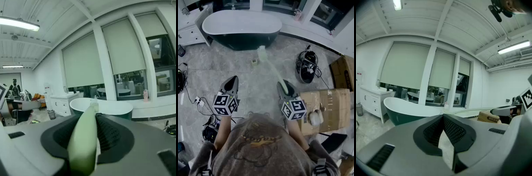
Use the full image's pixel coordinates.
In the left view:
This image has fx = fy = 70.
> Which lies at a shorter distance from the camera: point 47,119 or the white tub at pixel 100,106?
The white tub at pixel 100,106
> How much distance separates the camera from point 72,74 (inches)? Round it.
89 in
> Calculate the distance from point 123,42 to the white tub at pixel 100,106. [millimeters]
1643 mm
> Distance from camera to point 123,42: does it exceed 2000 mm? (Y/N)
N
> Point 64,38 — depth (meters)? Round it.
1.80 m
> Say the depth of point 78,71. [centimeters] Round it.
209 cm
